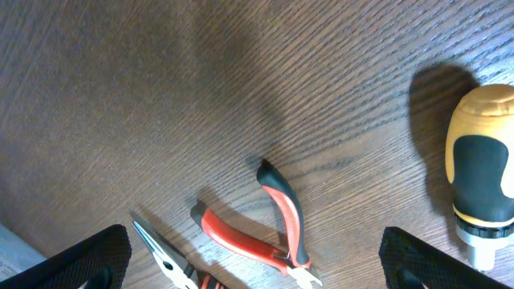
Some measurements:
If the screwdriver seen at (480, 129) stays put and the pliers seen at (234, 240) is nudged so they separate, which way is the pliers seen at (234, 240) nudged, right or left, as the camera sees it?
left
If arms enter from the left and right edges of the photo and the nearer arm always does the grasp, should the left arm take the screwdriver seen at (480, 129)?
no
